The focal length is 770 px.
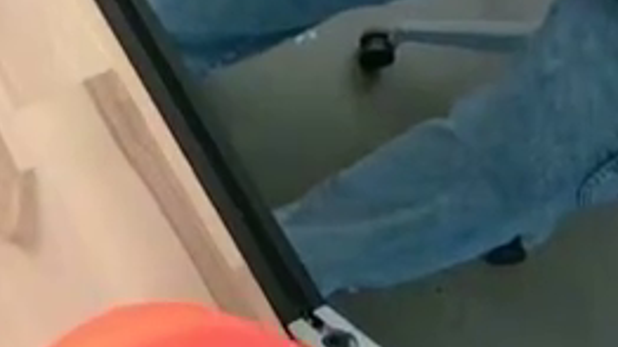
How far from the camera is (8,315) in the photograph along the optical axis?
26.9 cm

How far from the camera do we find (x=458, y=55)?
1365 mm

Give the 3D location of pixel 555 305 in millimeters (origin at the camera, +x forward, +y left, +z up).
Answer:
(1292, -381, -213)

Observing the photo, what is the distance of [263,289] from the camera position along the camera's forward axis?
0.305m

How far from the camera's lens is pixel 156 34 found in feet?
1.091

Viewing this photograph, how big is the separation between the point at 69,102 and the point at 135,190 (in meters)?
0.046

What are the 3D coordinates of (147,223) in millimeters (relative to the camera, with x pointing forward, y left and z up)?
(300, 65, -20)

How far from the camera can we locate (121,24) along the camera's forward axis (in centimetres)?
32.8

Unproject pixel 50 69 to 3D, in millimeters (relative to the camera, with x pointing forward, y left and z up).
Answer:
(311, 107, 44)

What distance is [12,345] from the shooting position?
266mm

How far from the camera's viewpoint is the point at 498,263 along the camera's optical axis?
1276mm

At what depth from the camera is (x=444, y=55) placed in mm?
1357

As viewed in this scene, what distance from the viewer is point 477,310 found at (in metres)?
1.243
